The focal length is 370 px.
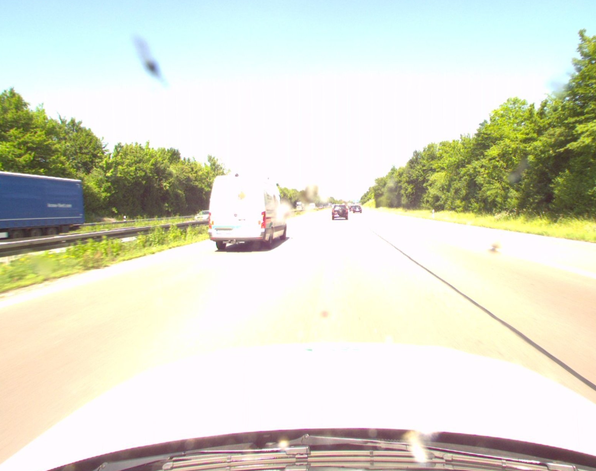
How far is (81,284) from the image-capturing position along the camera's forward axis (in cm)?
798

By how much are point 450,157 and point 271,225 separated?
36.6 m

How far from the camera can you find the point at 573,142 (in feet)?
58.3

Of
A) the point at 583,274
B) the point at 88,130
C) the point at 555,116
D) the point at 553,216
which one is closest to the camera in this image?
the point at 583,274

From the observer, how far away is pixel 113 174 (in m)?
50.6

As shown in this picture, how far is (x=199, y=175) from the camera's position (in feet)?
245

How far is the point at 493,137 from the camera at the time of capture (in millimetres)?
32286

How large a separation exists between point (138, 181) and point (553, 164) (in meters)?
50.5

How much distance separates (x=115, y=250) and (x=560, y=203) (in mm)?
23260

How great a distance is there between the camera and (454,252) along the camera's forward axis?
451 inches

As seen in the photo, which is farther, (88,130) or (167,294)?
(88,130)

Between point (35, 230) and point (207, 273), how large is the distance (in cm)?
2112

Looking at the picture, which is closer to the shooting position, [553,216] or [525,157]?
[553,216]

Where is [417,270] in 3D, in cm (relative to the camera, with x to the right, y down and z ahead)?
(283, 79, 856)

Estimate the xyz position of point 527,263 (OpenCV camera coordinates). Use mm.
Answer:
(5733, 697, 8874)

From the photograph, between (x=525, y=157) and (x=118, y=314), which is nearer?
(x=118, y=314)

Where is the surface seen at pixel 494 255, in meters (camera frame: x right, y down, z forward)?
(5.85, 0.58, 10.61)

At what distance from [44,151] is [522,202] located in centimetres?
4352

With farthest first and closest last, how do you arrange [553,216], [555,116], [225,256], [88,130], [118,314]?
[88,130] → [555,116] → [553,216] → [225,256] → [118,314]

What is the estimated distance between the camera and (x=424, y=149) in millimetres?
58968

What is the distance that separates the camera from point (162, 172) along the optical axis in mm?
62060

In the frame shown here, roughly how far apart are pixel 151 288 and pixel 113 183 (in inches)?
1927

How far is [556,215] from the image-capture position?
21.7 metres
